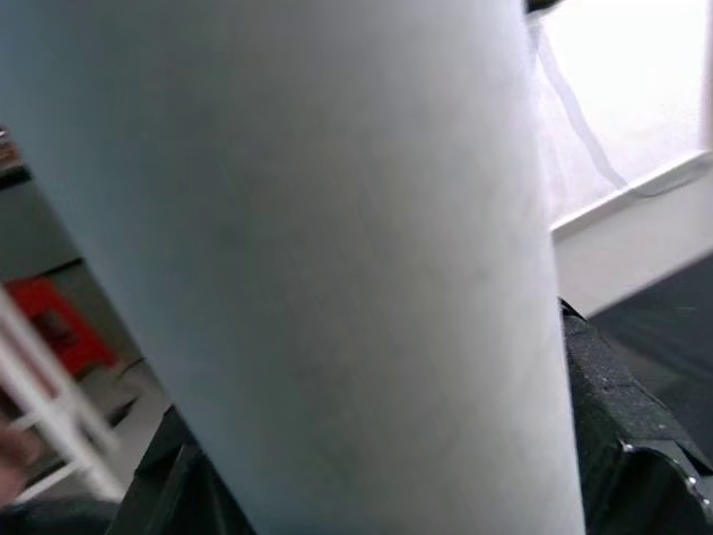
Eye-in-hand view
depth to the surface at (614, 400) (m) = 0.06
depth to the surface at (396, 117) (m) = 0.04
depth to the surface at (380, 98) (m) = 0.04
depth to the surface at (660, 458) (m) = 0.06
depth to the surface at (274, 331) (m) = 0.05
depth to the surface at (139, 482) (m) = 0.06
